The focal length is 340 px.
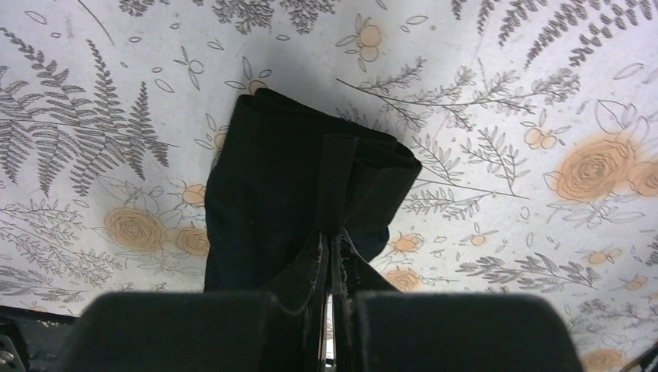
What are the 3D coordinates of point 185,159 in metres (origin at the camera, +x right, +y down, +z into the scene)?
(-0.086, -0.018, 0.194)

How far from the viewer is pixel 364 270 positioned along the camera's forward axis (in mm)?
92

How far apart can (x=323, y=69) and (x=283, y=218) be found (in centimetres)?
10.2

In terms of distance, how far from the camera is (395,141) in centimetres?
18.2

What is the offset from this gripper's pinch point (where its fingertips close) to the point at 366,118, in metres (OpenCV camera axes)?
(0.019, -0.056, 0.030)

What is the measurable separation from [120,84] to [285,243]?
0.135 m

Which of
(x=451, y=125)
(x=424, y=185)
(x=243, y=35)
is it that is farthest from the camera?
(x=424, y=185)

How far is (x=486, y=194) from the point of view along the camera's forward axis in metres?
0.205

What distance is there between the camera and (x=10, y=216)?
0.220m

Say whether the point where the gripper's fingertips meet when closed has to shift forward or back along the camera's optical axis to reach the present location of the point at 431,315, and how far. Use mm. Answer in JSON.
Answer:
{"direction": "back", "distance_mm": 117}

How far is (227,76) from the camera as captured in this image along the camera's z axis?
0.550 ft

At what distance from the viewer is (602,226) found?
0.218 m

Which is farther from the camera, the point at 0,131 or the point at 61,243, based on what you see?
the point at 61,243

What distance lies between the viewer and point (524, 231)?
22.1 cm

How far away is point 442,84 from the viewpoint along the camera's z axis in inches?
6.64

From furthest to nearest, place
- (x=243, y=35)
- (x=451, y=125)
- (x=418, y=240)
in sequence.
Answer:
(x=418, y=240)
(x=451, y=125)
(x=243, y=35)

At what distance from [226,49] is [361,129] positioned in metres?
0.078

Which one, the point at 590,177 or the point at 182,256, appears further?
the point at 182,256

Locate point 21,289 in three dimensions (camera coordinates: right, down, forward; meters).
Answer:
(-0.244, 0.078, 0.261)

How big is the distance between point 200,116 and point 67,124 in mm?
76

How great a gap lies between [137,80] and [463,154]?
7.03 inches

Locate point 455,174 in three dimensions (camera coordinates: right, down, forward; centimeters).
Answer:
(7.2, -0.9, 19.8)

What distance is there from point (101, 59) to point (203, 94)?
1.99 inches

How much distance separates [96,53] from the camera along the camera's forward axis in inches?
6.39

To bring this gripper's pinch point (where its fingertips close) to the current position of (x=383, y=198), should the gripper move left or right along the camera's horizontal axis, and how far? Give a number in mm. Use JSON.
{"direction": "right", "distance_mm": 28}

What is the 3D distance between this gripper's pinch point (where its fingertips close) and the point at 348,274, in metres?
0.061

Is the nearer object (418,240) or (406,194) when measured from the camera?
(406,194)
